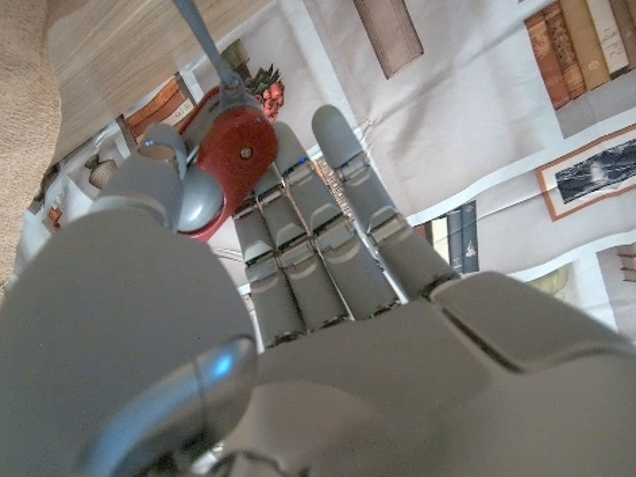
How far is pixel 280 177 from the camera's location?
5.17 inches

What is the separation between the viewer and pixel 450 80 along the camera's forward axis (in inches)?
16.01

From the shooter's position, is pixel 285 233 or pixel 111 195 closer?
pixel 111 195

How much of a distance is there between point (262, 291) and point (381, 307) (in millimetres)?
46

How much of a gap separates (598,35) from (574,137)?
0.098 metres

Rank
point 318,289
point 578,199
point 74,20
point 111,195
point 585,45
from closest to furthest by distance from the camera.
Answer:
point 111,195
point 318,289
point 74,20
point 585,45
point 578,199

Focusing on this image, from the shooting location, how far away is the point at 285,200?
129 millimetres

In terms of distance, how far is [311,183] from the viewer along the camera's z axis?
0.420 ft

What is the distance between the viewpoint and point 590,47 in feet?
1.241

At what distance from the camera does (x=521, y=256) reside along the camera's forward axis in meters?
0.466

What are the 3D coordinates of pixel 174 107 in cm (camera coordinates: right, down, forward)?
(-23.7, -19.8, 47.8)

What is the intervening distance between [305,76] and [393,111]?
13.1 centimetres

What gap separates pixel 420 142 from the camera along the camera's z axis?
0.436 meters

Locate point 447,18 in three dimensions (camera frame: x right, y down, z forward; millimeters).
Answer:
(154, -244, 387)

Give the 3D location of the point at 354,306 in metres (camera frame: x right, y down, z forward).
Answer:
(0.012, 0.022, 0.106)

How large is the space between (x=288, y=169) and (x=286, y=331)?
63 millimetres

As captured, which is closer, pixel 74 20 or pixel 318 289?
pixel 318 289

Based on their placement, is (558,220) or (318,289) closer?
(318,289)

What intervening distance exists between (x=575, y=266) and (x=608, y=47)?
24.8 centimetres

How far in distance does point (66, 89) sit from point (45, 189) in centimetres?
36.5

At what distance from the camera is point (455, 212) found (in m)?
0.459

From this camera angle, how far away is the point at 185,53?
41.2cm

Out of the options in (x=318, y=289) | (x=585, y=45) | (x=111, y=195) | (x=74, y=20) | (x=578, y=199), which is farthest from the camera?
(x=578, y=199)
